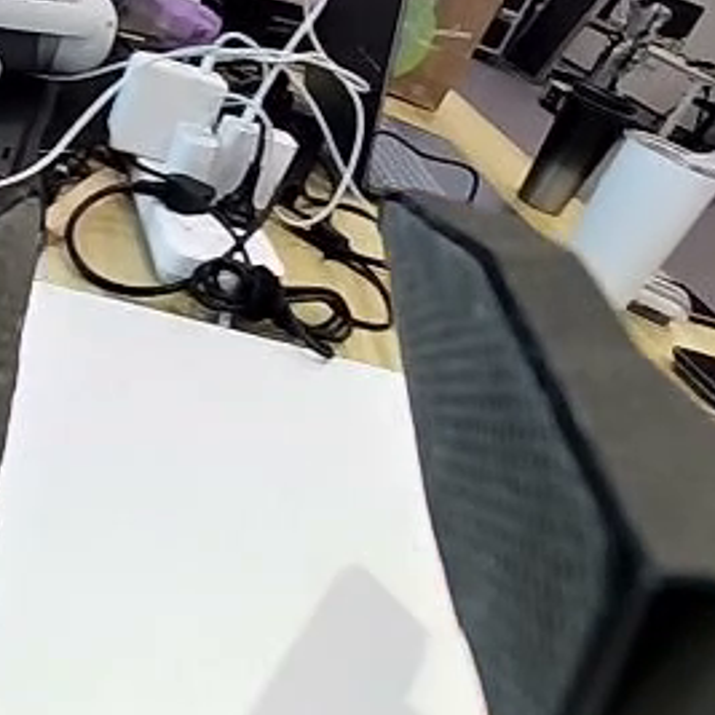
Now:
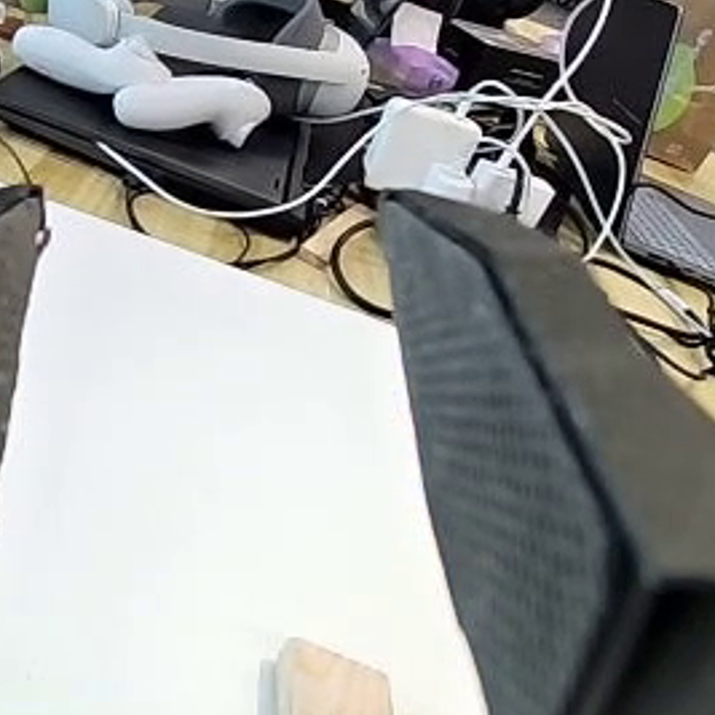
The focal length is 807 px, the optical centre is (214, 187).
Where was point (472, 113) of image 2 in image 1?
[218, 66]
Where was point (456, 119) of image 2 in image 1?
[201, 73]
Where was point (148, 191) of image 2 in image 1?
out of view
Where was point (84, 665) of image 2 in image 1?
out of view
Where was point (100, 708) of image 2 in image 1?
out of view
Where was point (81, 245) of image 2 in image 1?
out of view
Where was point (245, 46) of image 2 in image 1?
out of view
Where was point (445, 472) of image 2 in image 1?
on the gripper
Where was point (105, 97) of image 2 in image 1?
out of view
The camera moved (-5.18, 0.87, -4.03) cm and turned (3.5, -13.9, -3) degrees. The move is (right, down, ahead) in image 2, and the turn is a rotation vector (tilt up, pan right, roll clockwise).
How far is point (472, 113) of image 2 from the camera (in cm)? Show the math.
Match in image 1: (218, 66)
Lens distortion: small
Without the rotation = (218, 66) rotated by (-3.5, 13.9, 3) degrees = (422, 119)
Disparity in x = 422 − 472 = -50 px
Pixels from centre = 422 − 214 = 208 px
Depth = (focal length × move right − pixels from centre × move ahead) ÷ disparity = (807 × (-5.18) − 208 × (-4.03)) ÷ (-50) = (-4180.26 − (-838.24)) ÷ (-50) = -3342.02 ÷ (-50) = 66.8 cm
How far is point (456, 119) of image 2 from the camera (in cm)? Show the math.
Match in image 1: (201, 73)
Lens distortion: small
Without the rotation = (201, 73) rotated by (-3.5, 13.9, 3) degrees = (404, 125)
Disparity in x = 404 − 456 = -52 px
Pixels from centre = 404 − 214 = 190 px
Depth = (focal length × move right − pixels from centre × move ahead) ÷ disparity = (807 × (-5.18) − 190 × (-4.03)) ÷ (-52) = (-4180.26 − (-765.7)) ÷ (-52) = -3414.56 ÷ (-52) = 65.7 cm
